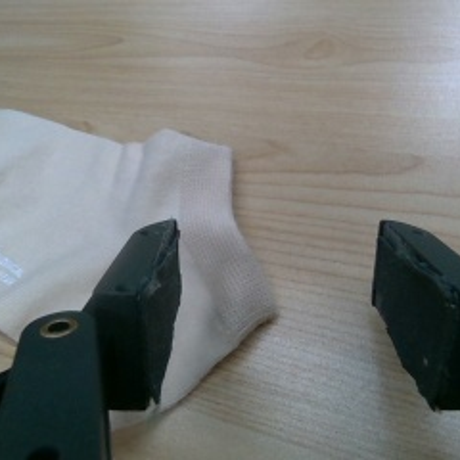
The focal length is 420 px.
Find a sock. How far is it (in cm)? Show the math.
Position in the image: (10, 198)
Edge pixels: (14, 338), (121, 143)
Size in the image = √((121 - 14)² + (338 - 143)²) = 222 px
Physical size ≈ 8.3 cm
Depth = focal length × physical size / size in the image = 420 × 8.3 / 222 = 15.7 cm
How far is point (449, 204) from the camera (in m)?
0.127
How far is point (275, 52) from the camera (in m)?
0.185
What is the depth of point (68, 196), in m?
0.160
